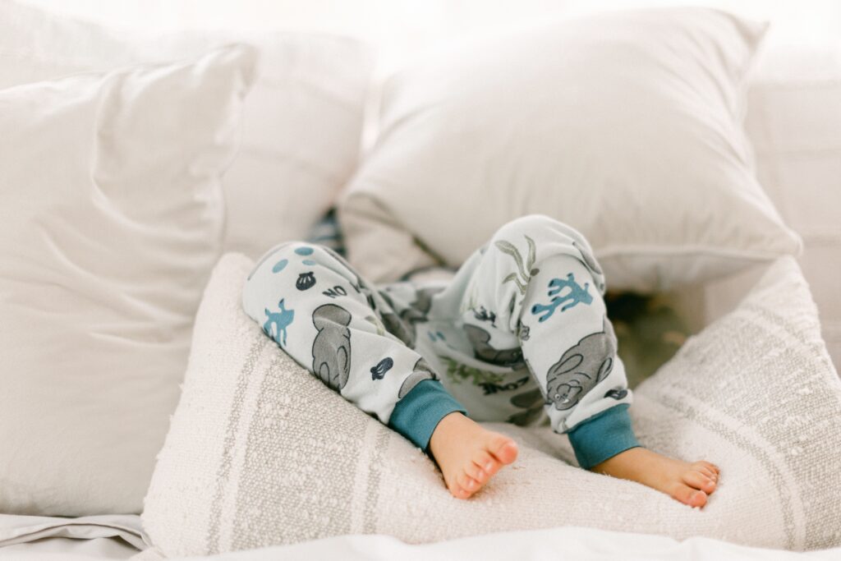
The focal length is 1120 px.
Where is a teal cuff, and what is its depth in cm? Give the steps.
Location: (423, 411)
Endpoints: (399, 432), (447, 391)
Span in the image = √((447 − 399)² + (432 − 391)²) = 63 px
Real span ≈ 5.7 cm
Distance = focal length × real span ÷ span in the image = 1120 × 5.7 ÷ 63 = 101.3 cm
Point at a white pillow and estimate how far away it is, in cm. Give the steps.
Location: (580, 145)
Endpoints: (368, 155), (747, 145)
Span in the image = √((747 − 368)² + (155 − 145)²) = 379 px
Real span ≈ 44.4 cm
Distance = focal length × real span ÷ span in the image = 1120 × 44.4 ÷ 379 = 131.2 cm
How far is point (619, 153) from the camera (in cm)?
126.6
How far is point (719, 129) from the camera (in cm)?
128.9
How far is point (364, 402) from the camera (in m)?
1.031
